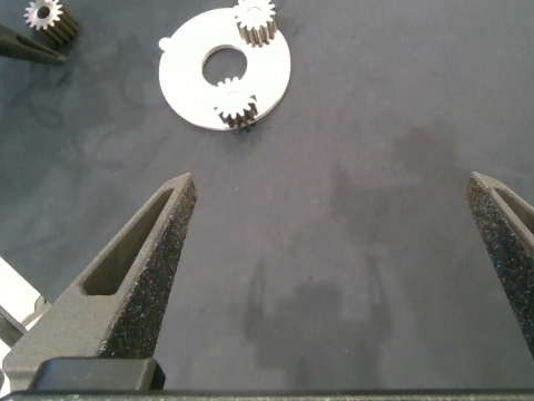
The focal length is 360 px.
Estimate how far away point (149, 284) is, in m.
0.087
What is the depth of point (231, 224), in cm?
34.5
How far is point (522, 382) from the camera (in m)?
0.300
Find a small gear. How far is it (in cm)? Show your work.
Position in the image: (259, 32)
Endpoints: (238, 25), (275, 20)
Size in pixels = √((275 − 238)² + (25 − 20)²) = 37 px
Physical size ≈ 3.7 cm
Distance from the camera = focal length × physical size ÷ size in pixels = 360 × 3.7 ÷ 37 = 36.0 cm
